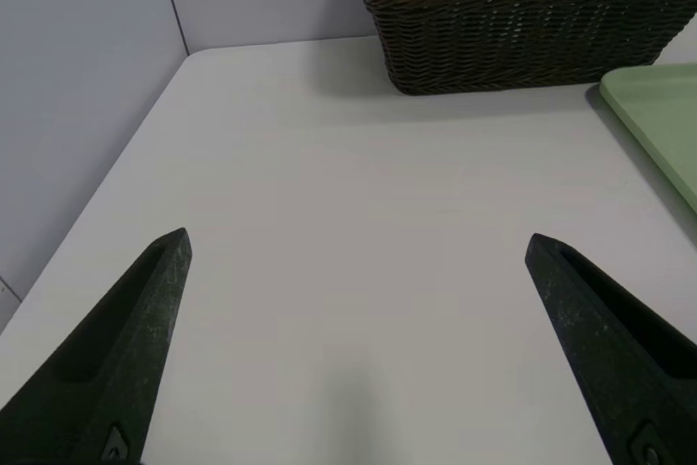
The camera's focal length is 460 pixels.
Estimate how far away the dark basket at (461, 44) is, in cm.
39.1
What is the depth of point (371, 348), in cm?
24.0
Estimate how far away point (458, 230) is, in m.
0.296
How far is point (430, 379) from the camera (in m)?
0.223
